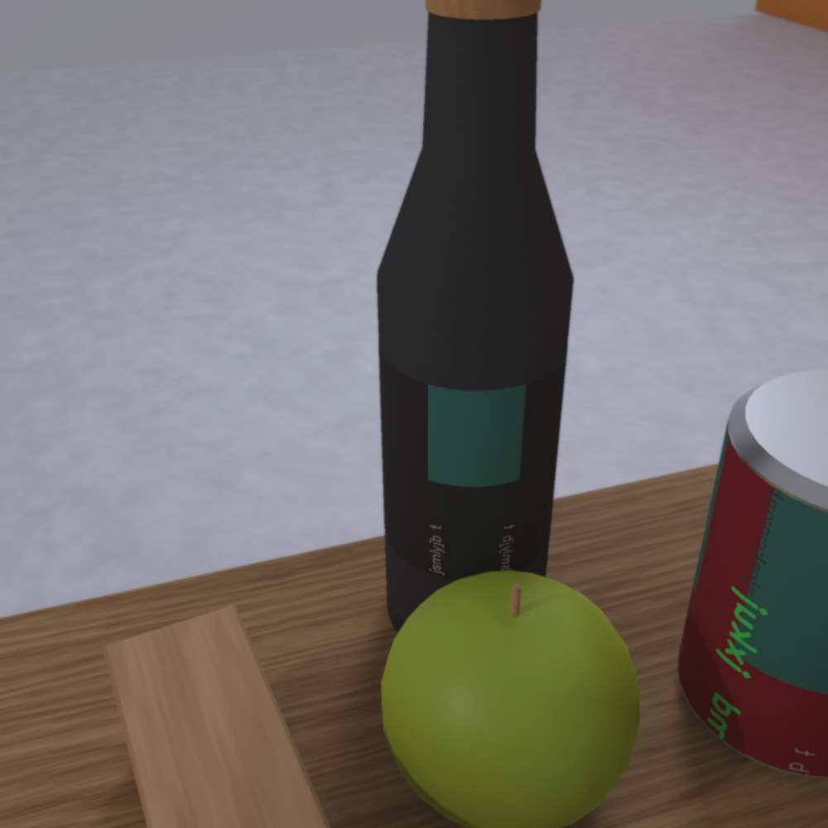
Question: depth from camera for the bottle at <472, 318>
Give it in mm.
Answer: about 263 millimetres

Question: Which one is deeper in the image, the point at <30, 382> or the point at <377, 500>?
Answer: the point at <30, 382>

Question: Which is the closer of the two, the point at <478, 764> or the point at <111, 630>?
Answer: the point at <478, 764>

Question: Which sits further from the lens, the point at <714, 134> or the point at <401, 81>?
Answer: the point at <401, 81>

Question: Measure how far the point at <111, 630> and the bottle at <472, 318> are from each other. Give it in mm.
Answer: about 191 millimetres

